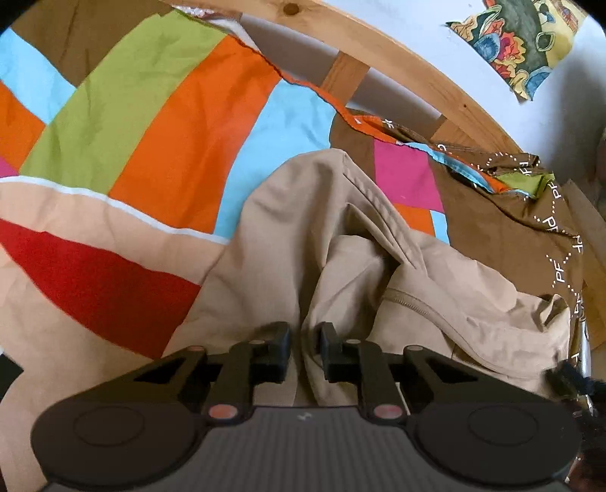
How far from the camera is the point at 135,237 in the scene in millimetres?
165

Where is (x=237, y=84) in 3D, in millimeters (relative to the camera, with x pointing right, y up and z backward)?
(-72, 179, -238)

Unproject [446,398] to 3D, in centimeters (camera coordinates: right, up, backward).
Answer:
(3.6, -3.5, -6.1)

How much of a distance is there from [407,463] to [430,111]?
44.9 centimetres

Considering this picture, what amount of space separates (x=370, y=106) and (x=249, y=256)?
332 mm

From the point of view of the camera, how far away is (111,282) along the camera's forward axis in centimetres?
14.3

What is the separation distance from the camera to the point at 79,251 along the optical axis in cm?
13.7

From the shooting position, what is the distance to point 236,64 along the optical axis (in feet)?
0.761

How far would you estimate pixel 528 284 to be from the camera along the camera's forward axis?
308 millimetres

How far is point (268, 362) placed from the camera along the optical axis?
0.096m

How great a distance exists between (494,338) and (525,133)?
0.501 meters

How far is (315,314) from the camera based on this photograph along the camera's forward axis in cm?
14.9

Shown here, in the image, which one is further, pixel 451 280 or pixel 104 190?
pixel 451 280

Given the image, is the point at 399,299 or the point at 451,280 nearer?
the point at 399,299

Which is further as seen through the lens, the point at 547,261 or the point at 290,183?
the point at 547,261

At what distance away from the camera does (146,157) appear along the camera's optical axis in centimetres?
18.3

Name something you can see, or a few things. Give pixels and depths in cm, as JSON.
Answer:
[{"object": "colourful patchwork bedspread", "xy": [159, 113], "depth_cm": 18.8}, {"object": "wooden rail", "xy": [398, 56], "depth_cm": 29.4}, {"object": "brown cloth", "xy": [503, 242], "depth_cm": 33.0}, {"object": "tan garment", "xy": [303, 246], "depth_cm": 17.0}]

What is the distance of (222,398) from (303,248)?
11.6 cm
